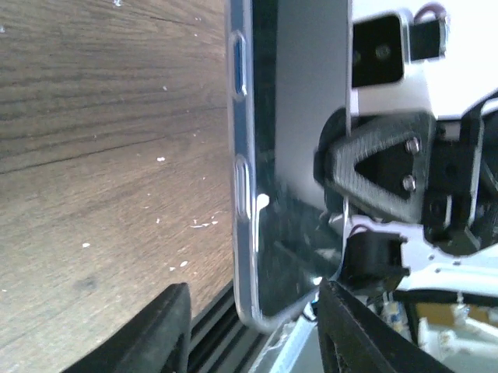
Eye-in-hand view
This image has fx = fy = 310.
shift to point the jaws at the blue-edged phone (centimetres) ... right by 1; up by 7
